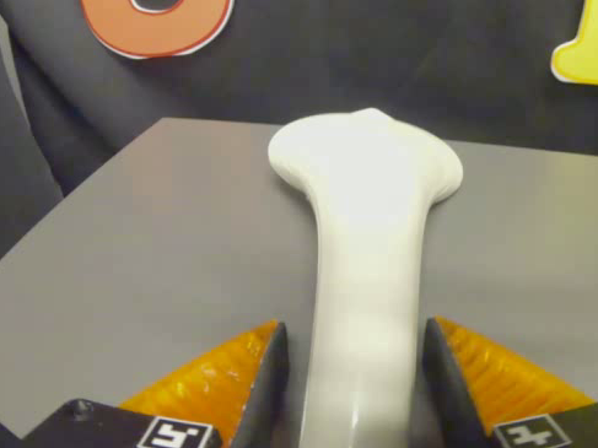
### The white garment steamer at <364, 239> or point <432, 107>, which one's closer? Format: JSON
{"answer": "white garment steamer at <364, 239>"}

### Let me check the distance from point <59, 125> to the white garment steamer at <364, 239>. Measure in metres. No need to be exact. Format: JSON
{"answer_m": 0.67}

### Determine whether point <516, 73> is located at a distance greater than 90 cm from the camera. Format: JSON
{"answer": false}

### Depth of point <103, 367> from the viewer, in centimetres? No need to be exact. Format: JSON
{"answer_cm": 17}

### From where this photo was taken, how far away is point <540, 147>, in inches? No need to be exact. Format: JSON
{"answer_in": 16}

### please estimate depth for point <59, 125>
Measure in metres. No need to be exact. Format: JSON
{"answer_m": 0.61}

